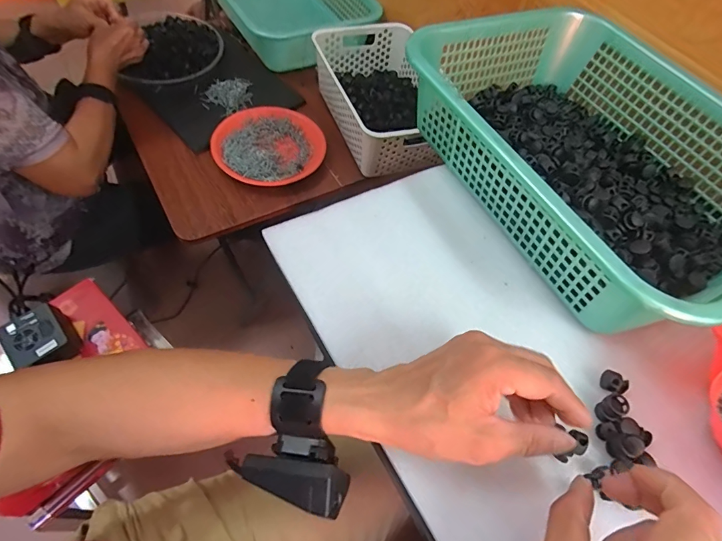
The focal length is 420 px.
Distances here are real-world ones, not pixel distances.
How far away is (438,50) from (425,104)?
0.215 ft

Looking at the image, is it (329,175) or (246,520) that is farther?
(329,175)

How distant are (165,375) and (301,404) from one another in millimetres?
99

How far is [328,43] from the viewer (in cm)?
83.3

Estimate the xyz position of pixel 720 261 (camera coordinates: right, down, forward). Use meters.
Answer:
(0.358, -0.009, 0.416)

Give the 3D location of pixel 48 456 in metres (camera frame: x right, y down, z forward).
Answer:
(-0.203, 0.121, 0.271)

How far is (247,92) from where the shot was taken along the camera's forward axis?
84.7cm

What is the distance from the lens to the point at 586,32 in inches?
20.72

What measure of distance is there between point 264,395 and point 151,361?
0.09m

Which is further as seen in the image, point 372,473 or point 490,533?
point 372,473

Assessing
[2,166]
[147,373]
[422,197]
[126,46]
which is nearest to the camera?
[147,373]

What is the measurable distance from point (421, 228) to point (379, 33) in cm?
62.3

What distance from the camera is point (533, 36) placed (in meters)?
0.53

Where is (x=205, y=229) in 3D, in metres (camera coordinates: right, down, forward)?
(-0.242, -0.063, 0.649)

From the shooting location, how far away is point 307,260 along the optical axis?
1.286 feet

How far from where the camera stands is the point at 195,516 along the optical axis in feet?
1.31

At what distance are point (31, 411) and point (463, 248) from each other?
1.194 feet

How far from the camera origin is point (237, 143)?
0.75 metres

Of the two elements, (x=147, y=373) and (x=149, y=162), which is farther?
(x=149, y=162)

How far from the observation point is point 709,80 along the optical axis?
473mm

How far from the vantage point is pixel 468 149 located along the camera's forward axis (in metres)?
0.42

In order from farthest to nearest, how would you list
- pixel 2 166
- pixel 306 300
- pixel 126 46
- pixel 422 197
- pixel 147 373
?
pixel 126 46 > pixel 2 166 > pixel 422 197 > pixel 306 300 > pixel 147 373

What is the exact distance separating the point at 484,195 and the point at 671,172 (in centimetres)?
24.4
